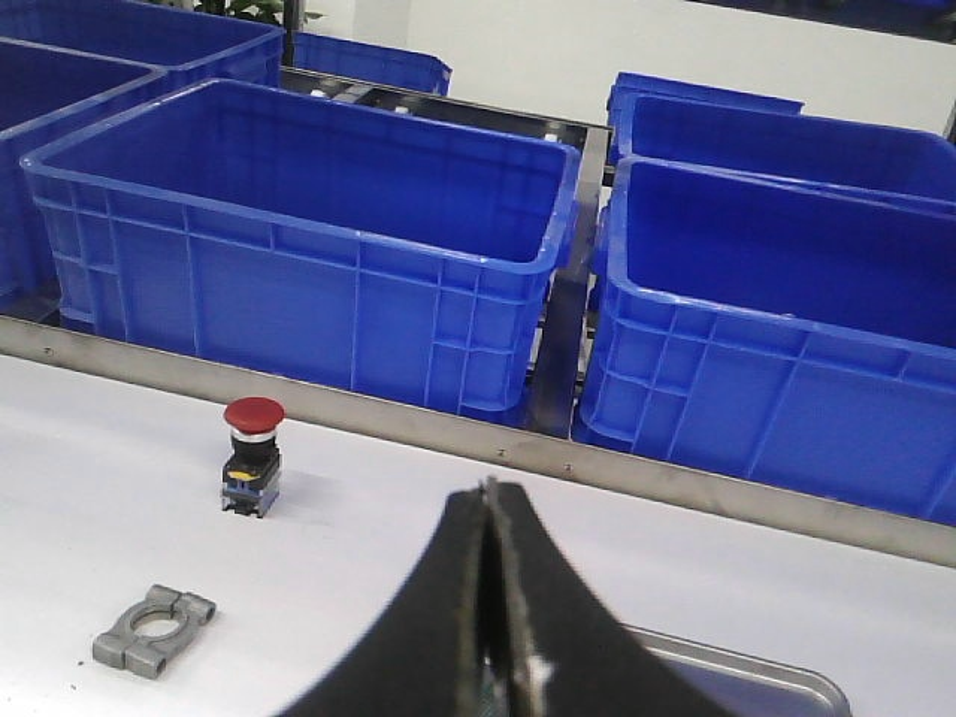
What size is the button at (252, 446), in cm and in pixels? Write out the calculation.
Actual size: about 8.1 cm
Edges: (249, 514), (255, 397)
Size in the image = sqrt((255 - 249)^2 + (514 - 397)^2) = 117 px
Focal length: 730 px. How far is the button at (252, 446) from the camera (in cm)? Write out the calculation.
Depth = focal length * actual size / size in the image = 730 * 8.1 / 117 = 50.5 cm
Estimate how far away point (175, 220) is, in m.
0.572
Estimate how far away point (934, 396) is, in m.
0.526
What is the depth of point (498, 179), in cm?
81.8
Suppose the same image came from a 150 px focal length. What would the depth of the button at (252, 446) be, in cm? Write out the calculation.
Depth = focal length * actual size / size in the image = 150 * 8.1 / 117 = 10.4 cm
